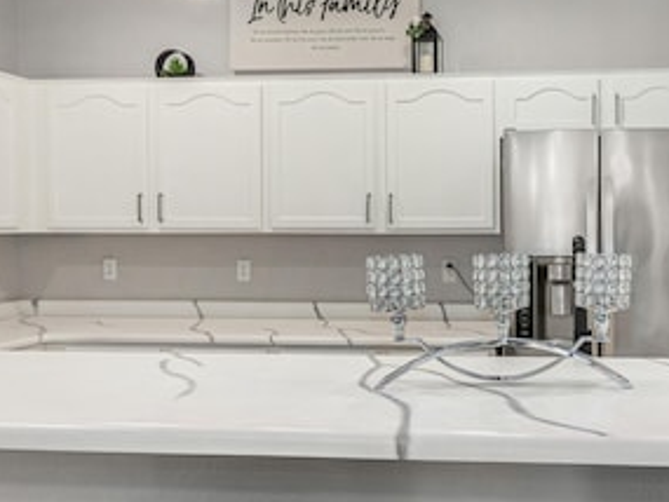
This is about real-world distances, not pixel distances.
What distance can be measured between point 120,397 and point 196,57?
9.80 ft

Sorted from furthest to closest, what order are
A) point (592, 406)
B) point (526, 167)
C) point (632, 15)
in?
point (632, 15) > point (526, 167) > point (592, 406)

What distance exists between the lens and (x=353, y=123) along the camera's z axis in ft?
11.5

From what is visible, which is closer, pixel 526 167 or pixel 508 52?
pixel 526 167

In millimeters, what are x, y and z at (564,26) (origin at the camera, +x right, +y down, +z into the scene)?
(1138, -1112, 3537)

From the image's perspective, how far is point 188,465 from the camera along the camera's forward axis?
4.52 ft

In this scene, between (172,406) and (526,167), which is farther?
(526,167)

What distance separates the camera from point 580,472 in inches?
47.2

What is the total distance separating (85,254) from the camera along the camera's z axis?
13.9 ft

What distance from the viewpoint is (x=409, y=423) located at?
111 centimetres

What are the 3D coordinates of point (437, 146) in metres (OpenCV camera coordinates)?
(0.49, -0.48, 3.42)

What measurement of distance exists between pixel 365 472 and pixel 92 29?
3.55 m

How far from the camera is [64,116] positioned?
3.89 meters

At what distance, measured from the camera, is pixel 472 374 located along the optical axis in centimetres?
147

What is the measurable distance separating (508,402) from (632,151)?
1.89 metres

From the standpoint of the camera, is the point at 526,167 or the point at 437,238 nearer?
the point at 526,167

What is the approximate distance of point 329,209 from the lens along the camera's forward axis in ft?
11.7

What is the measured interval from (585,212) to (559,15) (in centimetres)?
126

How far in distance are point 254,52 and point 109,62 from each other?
804mm

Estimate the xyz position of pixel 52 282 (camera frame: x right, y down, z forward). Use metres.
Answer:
(-1.44, 0.16, 4.31)

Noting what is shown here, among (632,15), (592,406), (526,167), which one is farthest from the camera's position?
(632,15)

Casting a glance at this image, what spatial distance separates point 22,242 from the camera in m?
4.33

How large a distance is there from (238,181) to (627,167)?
182 cm
